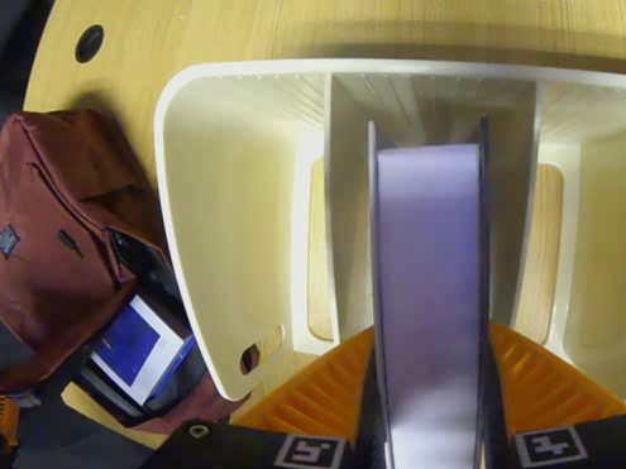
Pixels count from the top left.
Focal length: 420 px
**Between the spot at pixel (393, 250) and the cream bookshelf located at (238, 202), which is at greater depth?**
cream bookshelf located at (238, 202)

**Between the spot at pixel (552, 377) and the spot at pixel (307, 269), which is at greater depth?**
spot at pixel (307, 269)

**Between the spot at pixel (196, 99) and the spot at pixel (472, 231), which is at greater depth?**
spot at pixel (196, 99)

**Between the spot at pixel (367, 397) and the spot at pixel (165, 397), which is at greater depth?**
spot at pixel (165, 397)

**dist the cream bookshelf located at (238, 202) to the spot at pixel (367, 397)? (Unit: centimetres) A rough figure will do. Leave out the unit.**
19

**Length of the straight line joining the spot at pixel (196, 99) and the spot at pixel (307, 269)? (Unit: centimetres) A rough figure will do. Leave out the unit.**
21

**How much is the distance from the spot at pixel (393, 250) to the spot at pixel (165, 397)? (Unit: centimetres) A rough figure will do. Leave out the unit.**
41

